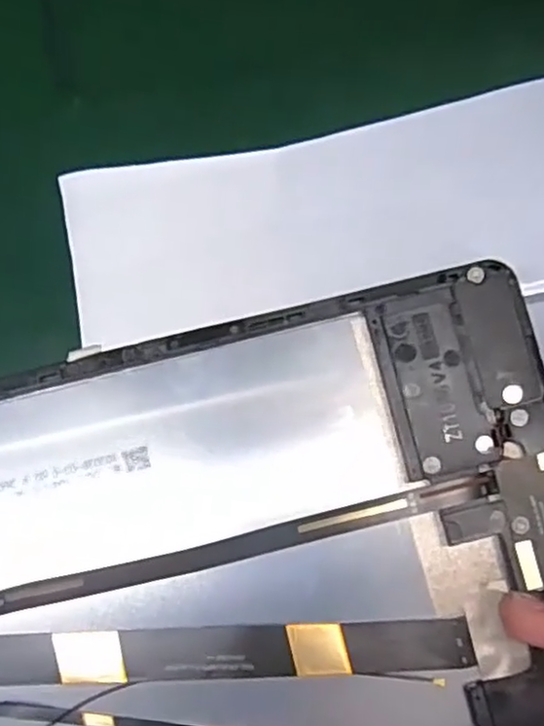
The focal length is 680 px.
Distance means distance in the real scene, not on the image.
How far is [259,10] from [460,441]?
19.0cm

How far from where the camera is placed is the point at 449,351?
199 mm

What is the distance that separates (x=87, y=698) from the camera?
0.18 meters

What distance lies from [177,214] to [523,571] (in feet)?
0.56

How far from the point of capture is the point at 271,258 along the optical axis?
26.1 cm

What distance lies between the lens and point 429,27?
11.27 inches

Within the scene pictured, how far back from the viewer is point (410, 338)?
0.651 feet

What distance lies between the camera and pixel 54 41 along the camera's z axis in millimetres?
279

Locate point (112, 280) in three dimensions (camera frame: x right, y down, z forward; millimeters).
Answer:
(-60, -29, 253)

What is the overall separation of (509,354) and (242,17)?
174mm

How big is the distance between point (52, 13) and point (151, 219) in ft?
0.32

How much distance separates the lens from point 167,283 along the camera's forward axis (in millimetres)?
257

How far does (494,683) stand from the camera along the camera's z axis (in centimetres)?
18.3

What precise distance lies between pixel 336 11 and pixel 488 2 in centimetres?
6.0

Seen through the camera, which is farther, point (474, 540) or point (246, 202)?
point (246, 202)

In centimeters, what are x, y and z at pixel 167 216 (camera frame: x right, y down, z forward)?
(-4.0, -5.3, 26.0)

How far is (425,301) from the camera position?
0.20 metres

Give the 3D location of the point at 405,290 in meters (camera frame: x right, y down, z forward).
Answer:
(0.038, -0.020, 0.204)

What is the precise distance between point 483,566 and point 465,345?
0.205ft
